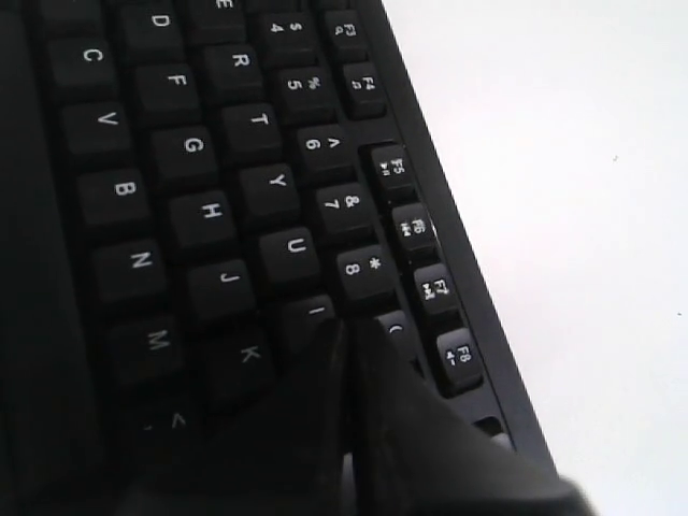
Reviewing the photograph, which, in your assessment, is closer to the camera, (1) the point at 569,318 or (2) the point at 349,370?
(2) the point at 349,370

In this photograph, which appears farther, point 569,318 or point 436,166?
point 569,318

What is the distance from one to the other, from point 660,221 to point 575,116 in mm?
57

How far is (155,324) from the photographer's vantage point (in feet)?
0.407

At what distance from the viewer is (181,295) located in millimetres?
129

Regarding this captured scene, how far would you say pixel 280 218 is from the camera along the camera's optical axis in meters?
0.143

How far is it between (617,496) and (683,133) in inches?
6.52

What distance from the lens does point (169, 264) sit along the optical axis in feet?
0.430

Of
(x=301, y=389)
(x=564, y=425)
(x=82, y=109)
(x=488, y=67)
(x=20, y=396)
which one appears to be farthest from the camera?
(x=488, y=67)

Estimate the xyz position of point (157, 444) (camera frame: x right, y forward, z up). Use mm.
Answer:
(-41, 117, -46)

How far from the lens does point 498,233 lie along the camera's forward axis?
0.632ft

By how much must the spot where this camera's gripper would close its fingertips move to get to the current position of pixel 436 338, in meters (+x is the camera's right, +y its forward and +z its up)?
(0.024, 0.025, 0.006)

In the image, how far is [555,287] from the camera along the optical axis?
19.4 cm

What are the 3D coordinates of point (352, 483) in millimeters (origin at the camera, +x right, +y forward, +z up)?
(2, 125, -58)

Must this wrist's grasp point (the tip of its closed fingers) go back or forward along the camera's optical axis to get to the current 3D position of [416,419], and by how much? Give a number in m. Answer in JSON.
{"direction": "back", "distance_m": 0.046}

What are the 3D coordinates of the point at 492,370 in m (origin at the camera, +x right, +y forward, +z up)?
(0.042, 0.151, -0.038)

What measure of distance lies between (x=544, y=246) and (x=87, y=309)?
15.4cm

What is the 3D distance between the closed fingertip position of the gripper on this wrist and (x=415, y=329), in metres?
0.033

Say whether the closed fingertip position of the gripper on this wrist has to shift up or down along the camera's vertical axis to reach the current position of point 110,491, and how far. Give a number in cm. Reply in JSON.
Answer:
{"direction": "down", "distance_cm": 2.0}

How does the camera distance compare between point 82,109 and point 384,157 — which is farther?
point 384,157

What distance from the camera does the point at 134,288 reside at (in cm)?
12.5

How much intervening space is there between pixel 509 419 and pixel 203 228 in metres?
0.098

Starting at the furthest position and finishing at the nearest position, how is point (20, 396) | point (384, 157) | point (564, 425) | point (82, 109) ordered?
point (564, 425)
point (384, 157)
point (82, 109)
point (20, 396)

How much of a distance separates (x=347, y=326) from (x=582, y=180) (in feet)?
0.483

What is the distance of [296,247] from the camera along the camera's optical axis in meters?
0.140

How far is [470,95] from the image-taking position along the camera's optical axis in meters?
0.208

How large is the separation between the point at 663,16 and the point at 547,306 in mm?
183
